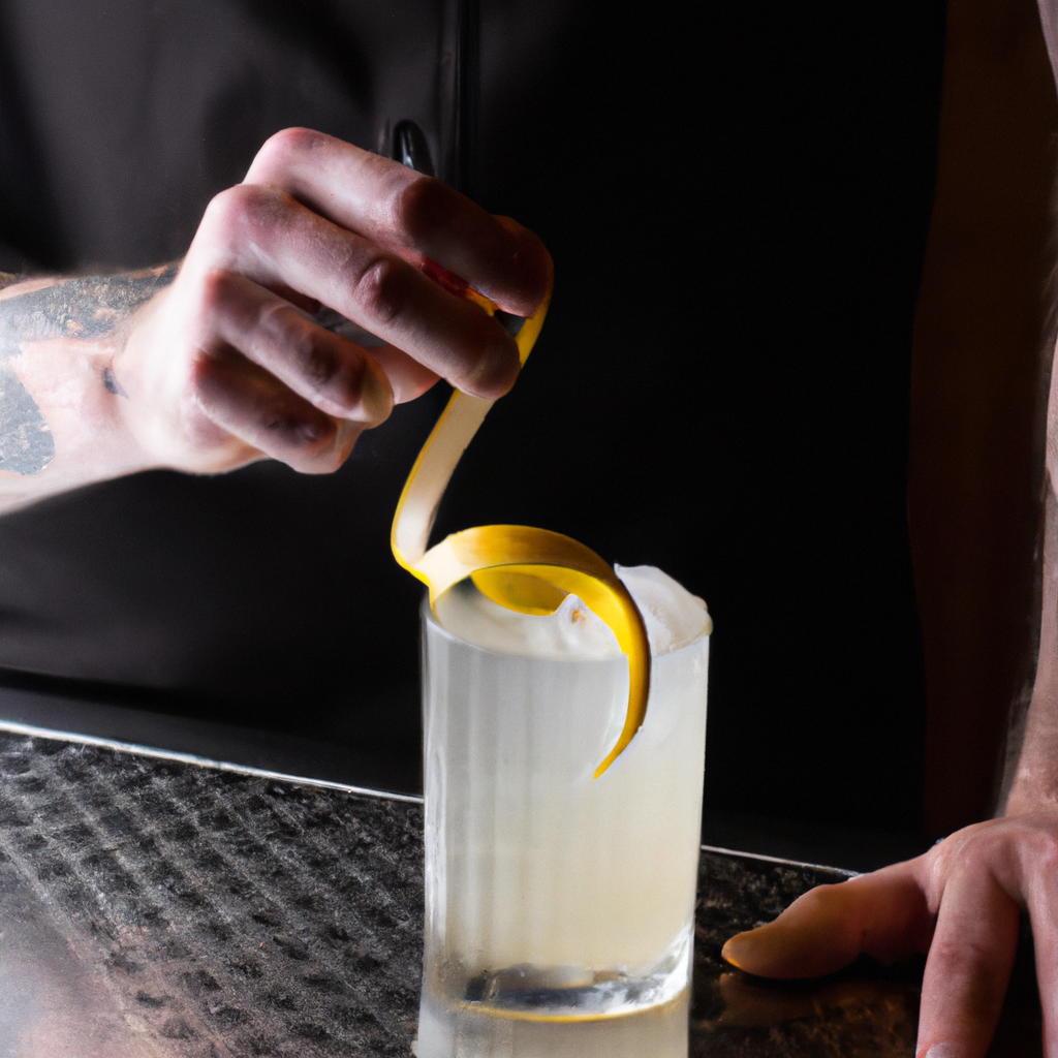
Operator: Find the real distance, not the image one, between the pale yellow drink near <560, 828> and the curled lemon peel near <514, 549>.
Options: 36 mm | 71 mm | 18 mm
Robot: 71 mm
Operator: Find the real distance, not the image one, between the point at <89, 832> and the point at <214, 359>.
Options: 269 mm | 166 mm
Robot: 166 mm
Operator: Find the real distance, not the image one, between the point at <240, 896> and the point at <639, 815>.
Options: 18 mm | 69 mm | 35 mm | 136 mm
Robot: 136 mm
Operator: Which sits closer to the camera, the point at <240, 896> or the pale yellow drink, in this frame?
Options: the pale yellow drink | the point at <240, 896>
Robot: the pale yellow drink
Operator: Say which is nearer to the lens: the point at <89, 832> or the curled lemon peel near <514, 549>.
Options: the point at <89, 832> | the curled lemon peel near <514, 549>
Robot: the curled lemon peel near <514, 549>
